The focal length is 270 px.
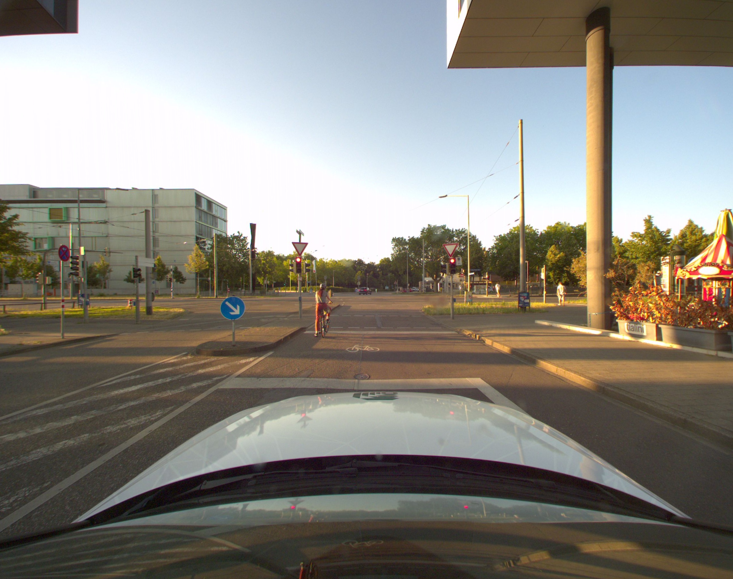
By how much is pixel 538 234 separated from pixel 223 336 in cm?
7544

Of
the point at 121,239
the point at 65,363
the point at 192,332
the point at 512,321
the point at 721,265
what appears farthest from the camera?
the point at 121,239

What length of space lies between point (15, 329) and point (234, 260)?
54.7 m

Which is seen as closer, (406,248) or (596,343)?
(596,343)

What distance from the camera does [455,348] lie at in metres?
7.24

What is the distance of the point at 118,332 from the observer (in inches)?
465

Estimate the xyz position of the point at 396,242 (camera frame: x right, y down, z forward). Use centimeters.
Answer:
(601, -1105, 6774)

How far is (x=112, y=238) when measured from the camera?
68.7 metres

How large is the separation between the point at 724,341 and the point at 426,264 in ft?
192

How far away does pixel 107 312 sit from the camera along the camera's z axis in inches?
735

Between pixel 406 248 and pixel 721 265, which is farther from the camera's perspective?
pixel 406 248

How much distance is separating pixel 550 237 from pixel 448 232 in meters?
23.3

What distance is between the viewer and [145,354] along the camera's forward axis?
6.98 m

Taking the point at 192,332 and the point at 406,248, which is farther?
the point at 406,248

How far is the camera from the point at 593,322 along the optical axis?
30.7 feet

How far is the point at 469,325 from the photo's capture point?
1150 cm

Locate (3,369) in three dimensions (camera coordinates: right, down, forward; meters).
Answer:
(-8.11, 1.76, 6.03)

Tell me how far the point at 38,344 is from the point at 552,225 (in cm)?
7923

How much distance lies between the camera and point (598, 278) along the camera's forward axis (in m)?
9.24

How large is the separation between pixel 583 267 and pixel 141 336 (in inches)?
655

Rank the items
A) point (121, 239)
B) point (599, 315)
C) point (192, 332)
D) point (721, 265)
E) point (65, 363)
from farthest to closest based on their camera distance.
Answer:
point (121, 239)
point (192, 332)
point (599, 315)
point (721, 265)
point (65, 363)

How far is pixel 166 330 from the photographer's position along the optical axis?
11.7 m

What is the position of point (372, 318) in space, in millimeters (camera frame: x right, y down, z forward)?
(38, 1595, 14611)
